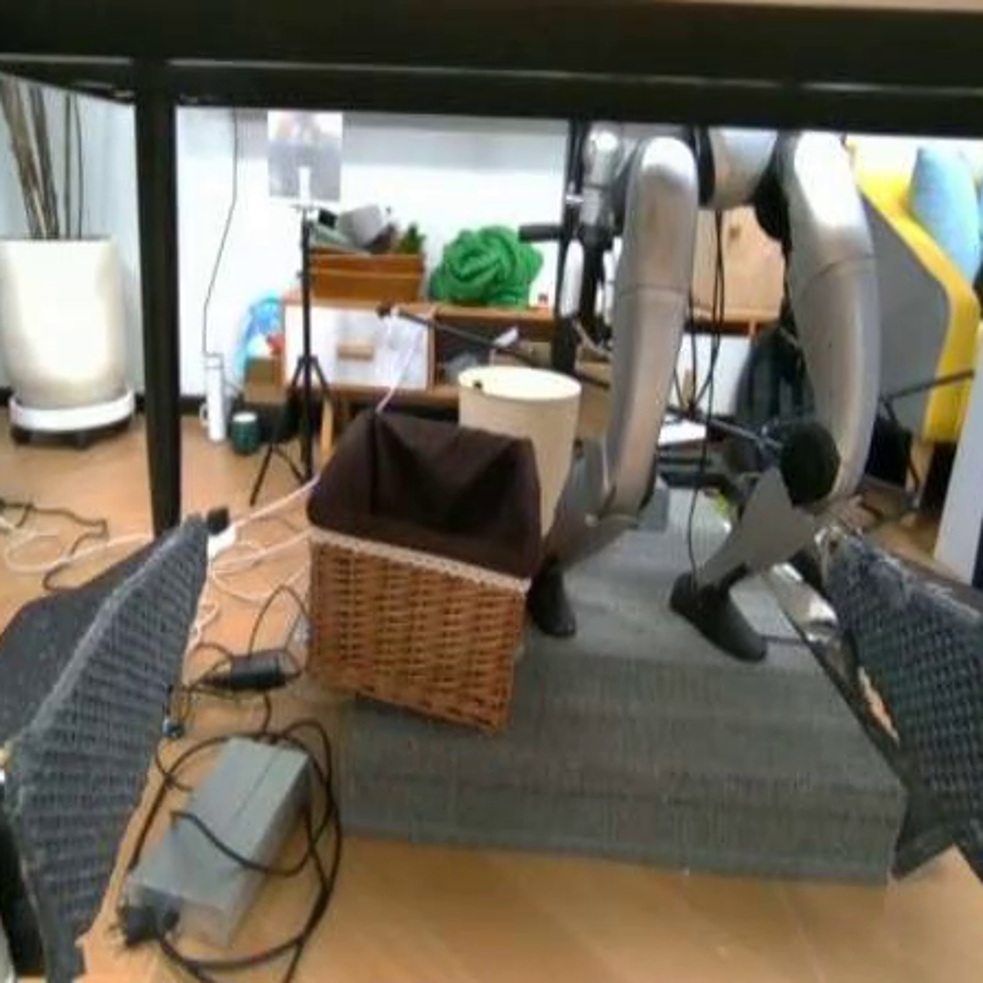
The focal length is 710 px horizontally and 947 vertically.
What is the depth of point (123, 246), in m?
2.542
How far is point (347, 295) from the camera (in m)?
2.251
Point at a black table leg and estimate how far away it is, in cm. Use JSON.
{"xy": [167, 295], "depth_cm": 90.7}
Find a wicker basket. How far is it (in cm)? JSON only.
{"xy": [415, 630], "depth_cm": 98.3}
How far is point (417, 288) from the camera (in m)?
2.256
